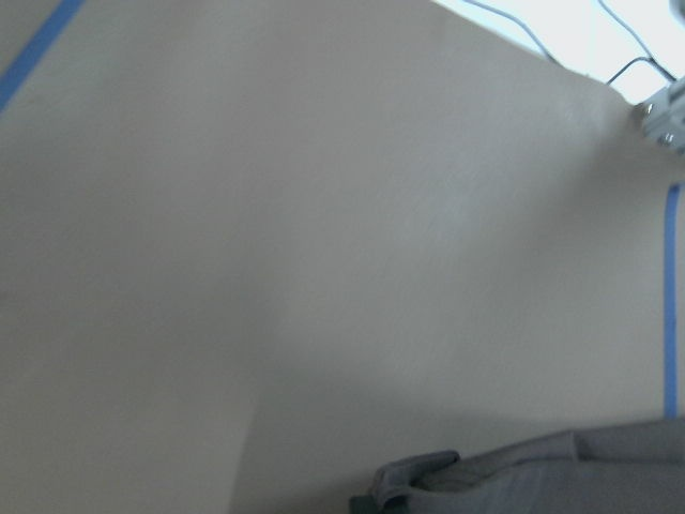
- depth check: the surface at column 463, row 300 vs the surface at column 536, row 109, which is farther
= surface at column 536, row 109
- Of the surface at column 618, row 351 and the surface at column 78, row 286, is the latter farther from the camera?
= Nope.
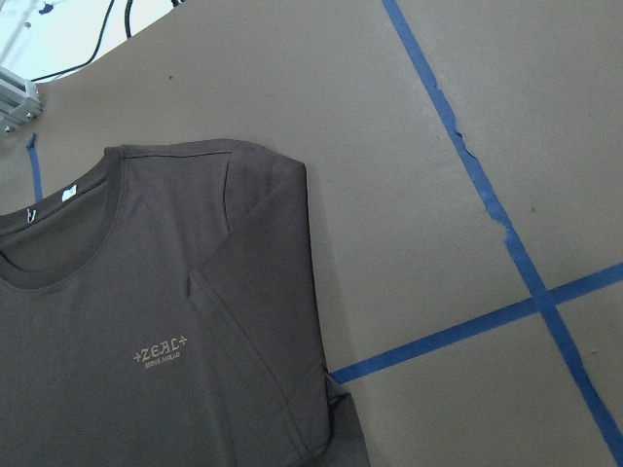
- Of the surface at column 210, row 239 and the surface at column 378, row 399, is the latter farther from the camera?
= Nope.
